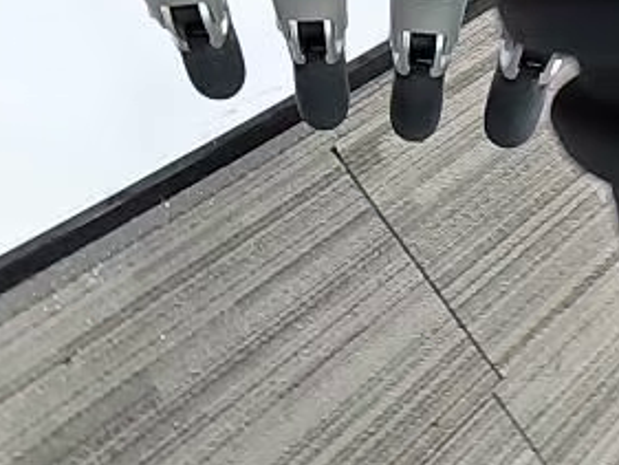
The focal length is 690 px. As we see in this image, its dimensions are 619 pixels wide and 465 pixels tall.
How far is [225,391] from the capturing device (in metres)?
0.610

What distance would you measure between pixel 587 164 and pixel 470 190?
688mm

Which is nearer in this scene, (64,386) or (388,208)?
(64,386)

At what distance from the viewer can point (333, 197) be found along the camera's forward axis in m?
0.697

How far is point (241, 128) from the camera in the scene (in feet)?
2.153

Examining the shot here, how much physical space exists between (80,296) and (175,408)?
12.6 cm

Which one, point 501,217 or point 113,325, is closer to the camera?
point 113,325

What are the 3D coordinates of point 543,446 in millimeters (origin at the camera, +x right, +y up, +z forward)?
(237, -217, 669)

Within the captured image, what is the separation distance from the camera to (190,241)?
0.645m

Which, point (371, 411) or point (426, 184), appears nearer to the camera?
point (371, 411)

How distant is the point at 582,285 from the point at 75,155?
530 millimetres

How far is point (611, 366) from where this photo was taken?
2.369 ft

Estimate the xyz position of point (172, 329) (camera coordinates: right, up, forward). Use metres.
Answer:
(-0.119, -0.086, 0.616)

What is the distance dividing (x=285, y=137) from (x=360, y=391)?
261 millimetres

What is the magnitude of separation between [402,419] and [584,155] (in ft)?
1.976

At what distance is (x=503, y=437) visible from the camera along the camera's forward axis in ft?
2.169

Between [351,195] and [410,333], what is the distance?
152 mm

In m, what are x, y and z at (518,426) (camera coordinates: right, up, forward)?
(0.211, -0.196, 0.669)

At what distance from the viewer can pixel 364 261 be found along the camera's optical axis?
68.3 centimetres

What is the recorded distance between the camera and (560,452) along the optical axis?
0.673m

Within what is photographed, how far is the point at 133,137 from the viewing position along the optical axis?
58.5cm
